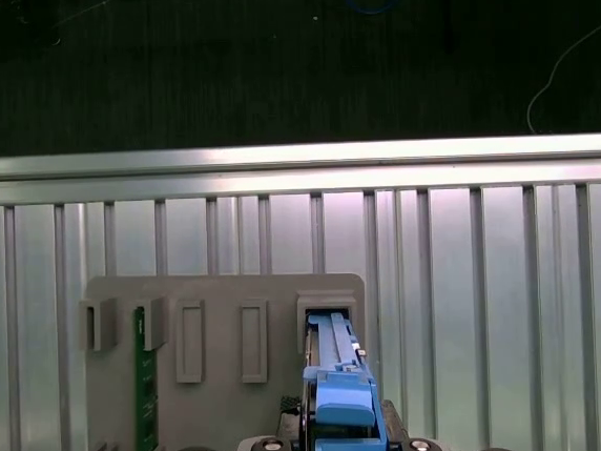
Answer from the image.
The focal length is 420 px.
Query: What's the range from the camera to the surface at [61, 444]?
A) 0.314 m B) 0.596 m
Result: A
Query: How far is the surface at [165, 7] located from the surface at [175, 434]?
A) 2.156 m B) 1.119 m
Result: B
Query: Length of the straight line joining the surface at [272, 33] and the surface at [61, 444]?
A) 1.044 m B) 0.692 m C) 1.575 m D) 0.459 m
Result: A
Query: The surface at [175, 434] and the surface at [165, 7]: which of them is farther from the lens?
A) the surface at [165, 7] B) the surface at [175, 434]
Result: A
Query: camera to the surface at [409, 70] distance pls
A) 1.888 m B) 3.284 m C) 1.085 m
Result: C
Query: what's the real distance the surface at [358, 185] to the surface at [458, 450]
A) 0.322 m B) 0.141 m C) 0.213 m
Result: C
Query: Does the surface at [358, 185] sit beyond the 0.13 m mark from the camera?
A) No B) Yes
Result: B
